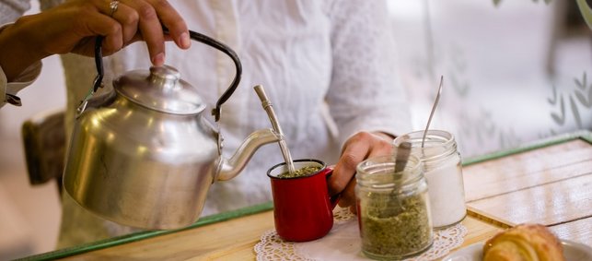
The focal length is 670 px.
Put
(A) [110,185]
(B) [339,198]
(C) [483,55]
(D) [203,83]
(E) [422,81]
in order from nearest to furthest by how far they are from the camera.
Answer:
(A) [110,185] → (B) [339,198] → (D) [203,83] → (C) [483,55] → (E) [422,81]

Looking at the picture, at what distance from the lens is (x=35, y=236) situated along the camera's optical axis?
10.2ft

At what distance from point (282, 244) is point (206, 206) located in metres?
0.50

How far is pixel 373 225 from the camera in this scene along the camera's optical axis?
83 cm

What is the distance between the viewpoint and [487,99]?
2.38 m

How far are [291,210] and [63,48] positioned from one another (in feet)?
1.40

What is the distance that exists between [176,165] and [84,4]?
0.29 m

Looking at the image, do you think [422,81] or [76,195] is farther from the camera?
[422,81]

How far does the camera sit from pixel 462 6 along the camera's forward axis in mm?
2535

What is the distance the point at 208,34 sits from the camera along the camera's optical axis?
1.33m

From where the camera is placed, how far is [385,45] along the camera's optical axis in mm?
1512

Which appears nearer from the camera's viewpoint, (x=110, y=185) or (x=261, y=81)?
(x=110, y=185)

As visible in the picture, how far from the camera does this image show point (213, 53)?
1.34 m

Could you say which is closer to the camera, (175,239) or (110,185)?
(110,185)

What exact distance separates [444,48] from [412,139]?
1693 mm

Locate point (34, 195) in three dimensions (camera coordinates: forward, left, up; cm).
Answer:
(358, 139, -35)

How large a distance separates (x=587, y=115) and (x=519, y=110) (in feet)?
3.09

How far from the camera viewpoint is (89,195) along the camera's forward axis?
33.3 inches

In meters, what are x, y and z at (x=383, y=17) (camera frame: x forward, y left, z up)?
(1.52, -0.20, 0.25)

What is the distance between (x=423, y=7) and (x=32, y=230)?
6.72 feet

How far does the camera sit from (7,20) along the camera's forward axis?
129 centimetres

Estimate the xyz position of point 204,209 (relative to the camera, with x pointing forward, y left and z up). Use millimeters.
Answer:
(1412, 191, -166)

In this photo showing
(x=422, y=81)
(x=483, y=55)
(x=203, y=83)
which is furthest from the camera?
(x=422, y=81)
